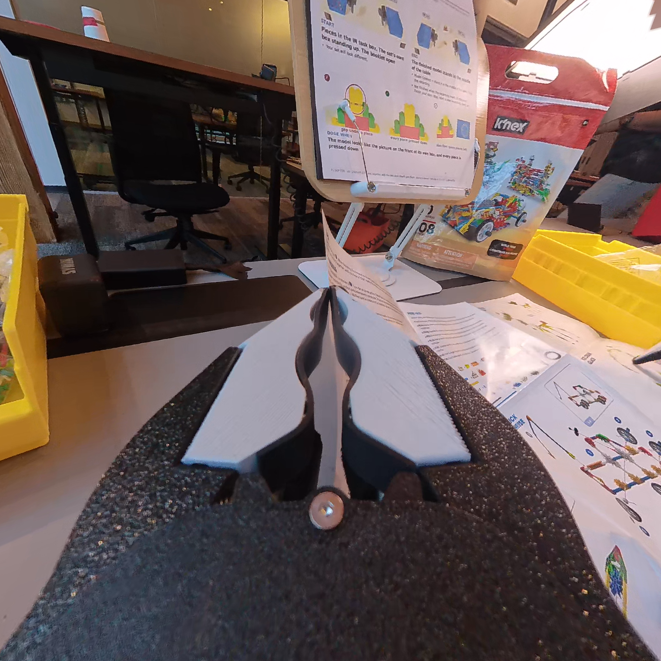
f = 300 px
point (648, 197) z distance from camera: 1.46 metres
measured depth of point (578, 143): 0.47 metres
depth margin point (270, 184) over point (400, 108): 1.54 metres
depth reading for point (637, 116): 1.36 metres
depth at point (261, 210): 3.19 metres
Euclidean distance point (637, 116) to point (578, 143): 1.54 metres
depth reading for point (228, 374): 0.09 metres
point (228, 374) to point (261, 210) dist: 3.45 metres
